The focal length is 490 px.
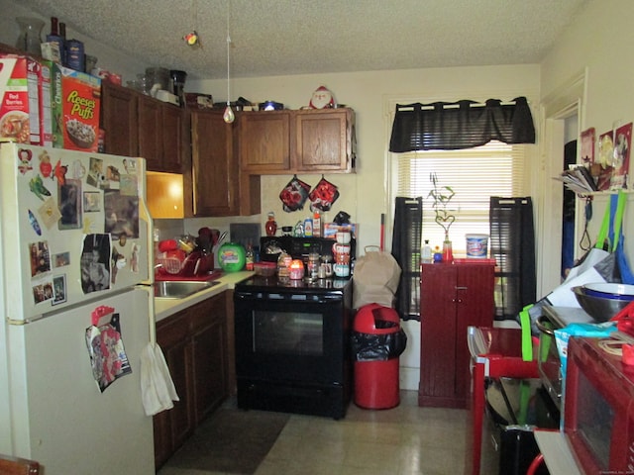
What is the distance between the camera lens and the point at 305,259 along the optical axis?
376 cm

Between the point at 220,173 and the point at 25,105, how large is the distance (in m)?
2.01

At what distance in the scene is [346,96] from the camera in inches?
148

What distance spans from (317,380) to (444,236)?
4.77ft

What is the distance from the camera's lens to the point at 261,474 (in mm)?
2650

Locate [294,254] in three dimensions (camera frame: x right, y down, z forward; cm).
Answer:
(-17, 14, 379)

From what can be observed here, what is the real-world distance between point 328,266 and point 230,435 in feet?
4.41

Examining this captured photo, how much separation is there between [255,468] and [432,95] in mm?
2810

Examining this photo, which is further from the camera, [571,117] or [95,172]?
[571,117]

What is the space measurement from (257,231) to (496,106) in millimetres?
2067

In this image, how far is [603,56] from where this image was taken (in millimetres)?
2215

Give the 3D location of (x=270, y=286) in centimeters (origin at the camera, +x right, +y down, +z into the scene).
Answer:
(-31, 33, 330)

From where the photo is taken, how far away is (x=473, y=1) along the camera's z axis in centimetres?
242

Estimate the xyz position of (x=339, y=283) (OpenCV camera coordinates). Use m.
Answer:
(0.16, 0.32, 3.38)

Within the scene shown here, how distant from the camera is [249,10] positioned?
8.29 ft

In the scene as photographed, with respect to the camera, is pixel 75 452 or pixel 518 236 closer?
pixel 75 452

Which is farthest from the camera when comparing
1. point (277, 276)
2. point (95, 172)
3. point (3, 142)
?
point (277, 276)

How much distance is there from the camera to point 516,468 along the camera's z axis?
145 cm

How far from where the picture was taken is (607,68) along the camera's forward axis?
2.16 meters

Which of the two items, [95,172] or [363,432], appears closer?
[95,172]

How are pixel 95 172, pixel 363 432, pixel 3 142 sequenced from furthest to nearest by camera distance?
pixel 363 432 → pixel 95 172 → pixel 3 142

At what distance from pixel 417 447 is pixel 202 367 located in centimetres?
141

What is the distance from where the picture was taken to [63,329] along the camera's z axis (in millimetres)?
1653
